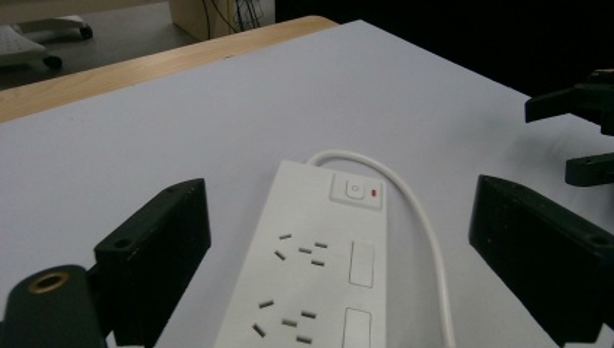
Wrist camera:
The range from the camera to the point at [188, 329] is 0.177 m.
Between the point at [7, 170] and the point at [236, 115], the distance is 0.187 m.
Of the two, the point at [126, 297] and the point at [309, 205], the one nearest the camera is the point at [126, 297].
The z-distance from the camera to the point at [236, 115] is 0.320 m.
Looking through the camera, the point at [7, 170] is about 0.241 m away.
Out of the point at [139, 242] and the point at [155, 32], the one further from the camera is the point at [155, 32].
